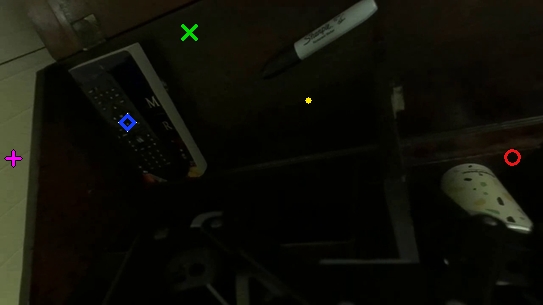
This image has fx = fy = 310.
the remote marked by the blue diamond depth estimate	404 mm.
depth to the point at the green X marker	367 mm.
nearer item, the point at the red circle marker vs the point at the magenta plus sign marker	The point at the red circle marker.
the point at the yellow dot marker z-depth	381 mm.
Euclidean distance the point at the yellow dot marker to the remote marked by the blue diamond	235 mm.
